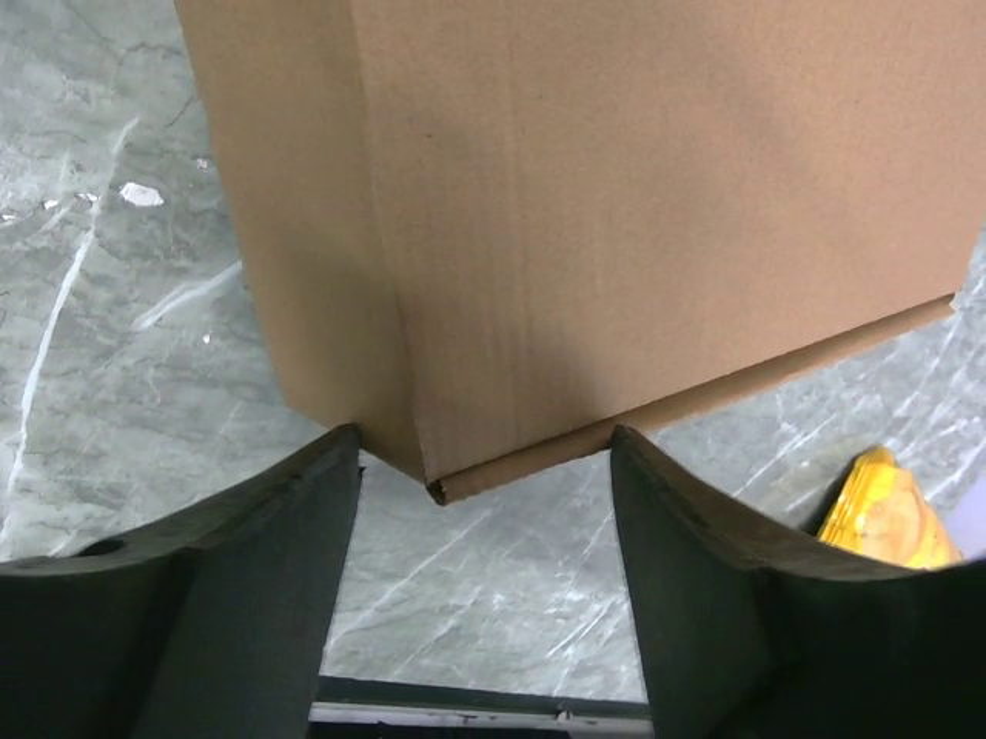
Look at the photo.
[request] how far ahead along the gripper direction is the cardboard at x=529, y=222
Tell me briefly.
[reply] Approx. 1 cm.
[request] what's the side-to-side gap from the fingers to the cardboard at x=529, y=222
Tell me briefly.
[reply] Maybe 1 cm right.
